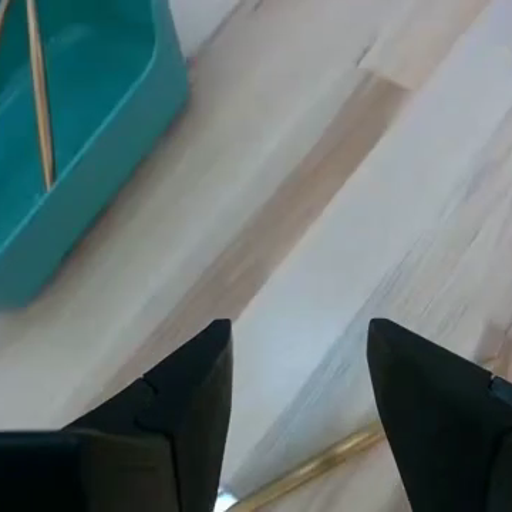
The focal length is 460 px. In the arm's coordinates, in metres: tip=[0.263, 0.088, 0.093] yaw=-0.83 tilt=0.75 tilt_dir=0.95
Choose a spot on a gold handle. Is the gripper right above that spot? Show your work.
Gold handle: pixel (329, 460)
Going straight down, the gripper lands at: (328, 387)
Gap right in the image ~ -0.001 m
Gap up in the image ~ -0.029 m
Image right, in the arm's axes = (cos(yaw), sin(yaw)) = (cos(-0.83), sin(-0.83)) = (0.675, -0.738)
Image up, in the arm's axes = (-sin(yaw), cos(yaw)) = (0.738, 0.675)
Move = gap right * image right + gap up * image up = -0.001 * (0.675, -0.738) + (-0.029) * (0.738, 0.675) = (-0.022, -0.019) m
Target = tip + move = (0.263, 0.088) + (-0.022, -0.019) = (0.241, 0.069) m
Length of the move = sqrt((-0.022)**2 + (-0.019)**2) = 0.029 m
Lined up (within 0.02 m)? 0.029 >= 0.02, so no
